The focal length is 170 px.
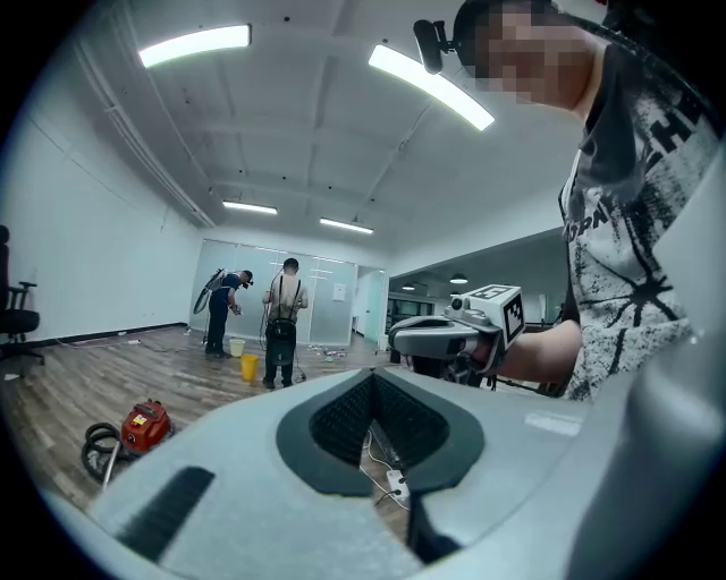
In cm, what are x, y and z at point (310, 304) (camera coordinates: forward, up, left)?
(458.4, -53.3, 161.3)

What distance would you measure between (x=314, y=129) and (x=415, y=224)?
3.158 m

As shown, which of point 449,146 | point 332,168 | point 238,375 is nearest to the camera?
point 238,375

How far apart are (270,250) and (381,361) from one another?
13.404 feet

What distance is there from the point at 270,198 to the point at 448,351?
5238mm

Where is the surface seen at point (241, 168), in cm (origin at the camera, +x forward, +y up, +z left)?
(295.5, 271.8, 295.2)

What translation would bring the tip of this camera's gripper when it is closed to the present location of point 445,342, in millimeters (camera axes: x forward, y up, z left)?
(85, -18, -87)

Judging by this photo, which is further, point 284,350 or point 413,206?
point 413,206

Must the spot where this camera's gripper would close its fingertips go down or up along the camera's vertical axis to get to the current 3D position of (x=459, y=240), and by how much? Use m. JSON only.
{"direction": "up", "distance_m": 0.858}

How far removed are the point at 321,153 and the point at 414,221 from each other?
110.15 inches

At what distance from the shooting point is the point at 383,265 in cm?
551.3

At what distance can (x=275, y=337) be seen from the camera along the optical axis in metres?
1.904

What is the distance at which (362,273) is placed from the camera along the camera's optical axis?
6.204 meters

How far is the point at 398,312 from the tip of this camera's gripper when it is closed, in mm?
6251

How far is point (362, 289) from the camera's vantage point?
6340mm

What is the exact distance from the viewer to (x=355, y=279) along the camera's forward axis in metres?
5.139

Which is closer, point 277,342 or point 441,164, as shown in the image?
point 277,342

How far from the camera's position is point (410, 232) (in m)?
4.549

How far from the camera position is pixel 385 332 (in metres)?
5.722

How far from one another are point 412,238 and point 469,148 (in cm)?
252.5

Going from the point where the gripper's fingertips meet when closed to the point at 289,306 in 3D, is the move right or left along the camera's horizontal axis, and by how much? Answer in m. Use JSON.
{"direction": "left", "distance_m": 1.004}

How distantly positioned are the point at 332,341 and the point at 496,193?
4.998 meters

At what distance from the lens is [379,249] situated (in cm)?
550.9

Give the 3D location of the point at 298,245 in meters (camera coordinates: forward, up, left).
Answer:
(4.636, 1.144, 1.991)

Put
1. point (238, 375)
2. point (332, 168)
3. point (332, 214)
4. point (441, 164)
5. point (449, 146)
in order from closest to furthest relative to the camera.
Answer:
point (238, 375), point (449, 146), point (441, 164), point (332, 168), point (332, 214)

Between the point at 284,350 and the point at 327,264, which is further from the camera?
the point at 327,264

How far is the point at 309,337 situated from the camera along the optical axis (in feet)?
14.680
